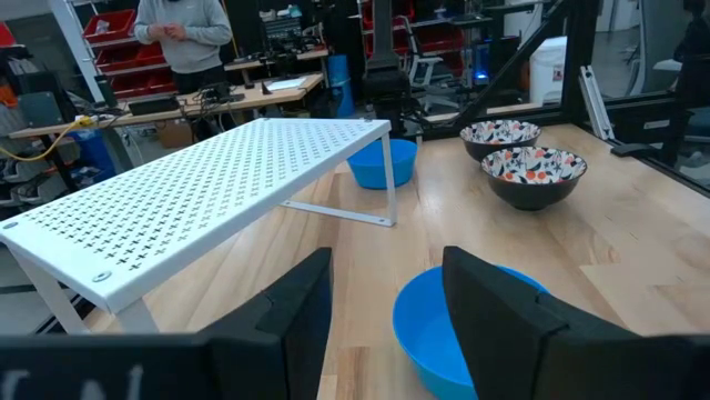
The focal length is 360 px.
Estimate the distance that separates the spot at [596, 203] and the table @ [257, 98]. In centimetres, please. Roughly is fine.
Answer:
176 centimetres
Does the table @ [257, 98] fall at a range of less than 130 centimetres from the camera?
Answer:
No
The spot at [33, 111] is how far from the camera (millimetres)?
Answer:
2083 millimetres
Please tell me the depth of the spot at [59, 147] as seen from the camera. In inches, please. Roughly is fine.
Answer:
98 inches
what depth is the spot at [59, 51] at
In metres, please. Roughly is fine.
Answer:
3.48 metres
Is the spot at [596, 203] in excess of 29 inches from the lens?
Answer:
No
